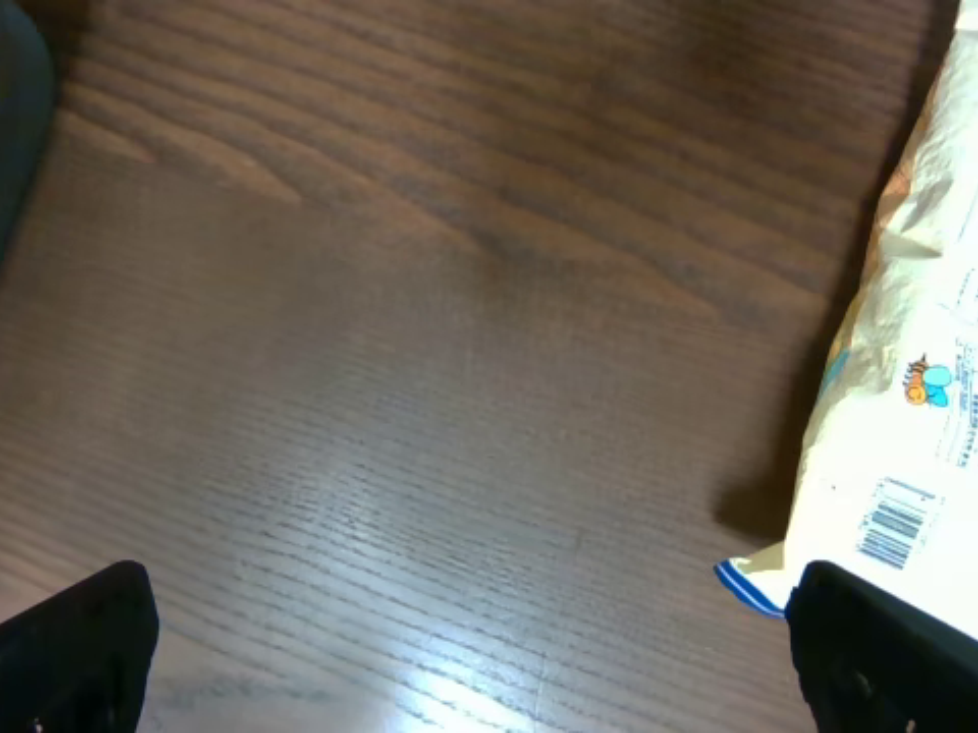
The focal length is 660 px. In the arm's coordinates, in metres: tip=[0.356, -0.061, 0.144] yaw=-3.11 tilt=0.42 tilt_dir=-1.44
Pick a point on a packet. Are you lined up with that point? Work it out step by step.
Packet: pixel (956, 477)
Spot straight below the gripper: (481, 443)
Error right in the image ≈ 0.141 m
Error up in the image ≈ 0.000 m
Image right, in the arm's axes = (cos(yaw), sin(yaw)) = (cos(-3.11), sin(-3.11)) = (-1.000, -0.032)
Image up, in the arm's axes = (-sin(yaw), cos(yaw)) = (0.032, -1.000)
Move = error right × image right + error up × image up = 0.141 × (-1.000, -0.032) + 0.000 × (0.032, -1.000) = (-0.141, -0.005) m
New position = tip + move = (0.356, -0.061) + (-0.141, -0.005) = (0.215, -0.066) m
Length of the move = √((-0.141)² + (-0.005)²) = 0.141 m
Lined up (within 0.02 m)? 0.141 ≥ 0.02, so no
